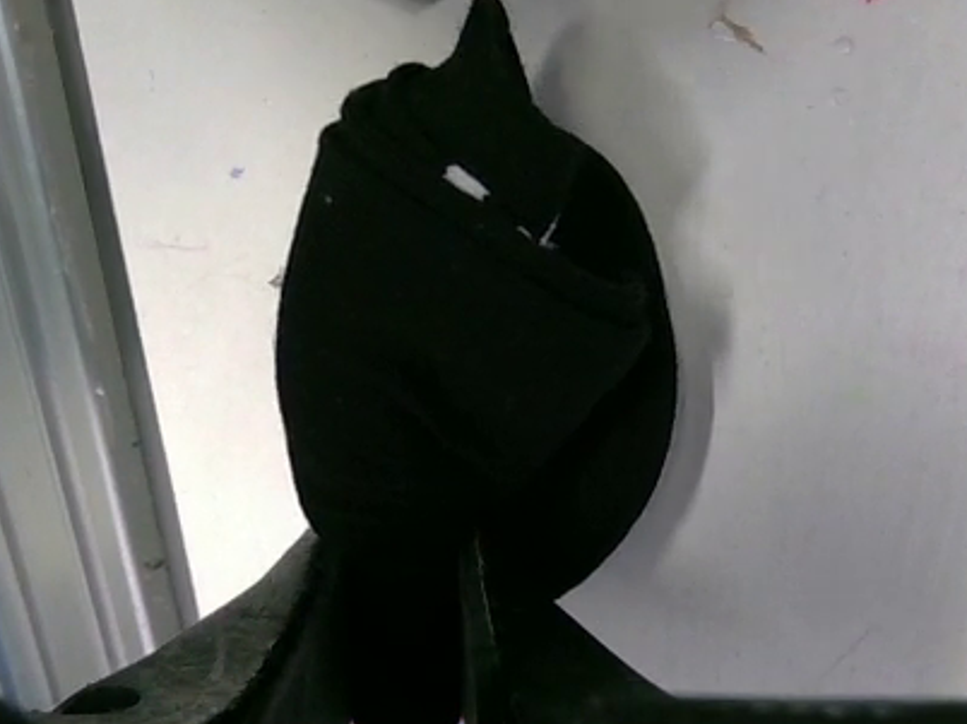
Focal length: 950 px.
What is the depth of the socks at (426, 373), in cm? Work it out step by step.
True size ~ 4.9 cm
Edge pixels: (279, 407), (669, 320)
Size in the image = sqrt((669 - 279)**2 + (407 - 320)**2) = 400 px
Distance from the camera = focal length * true size / size in the image = 950 * 4.9 / 400 = 11.6 cm
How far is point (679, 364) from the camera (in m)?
0.123
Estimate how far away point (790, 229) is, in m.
0.110
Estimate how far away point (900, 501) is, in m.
0.115
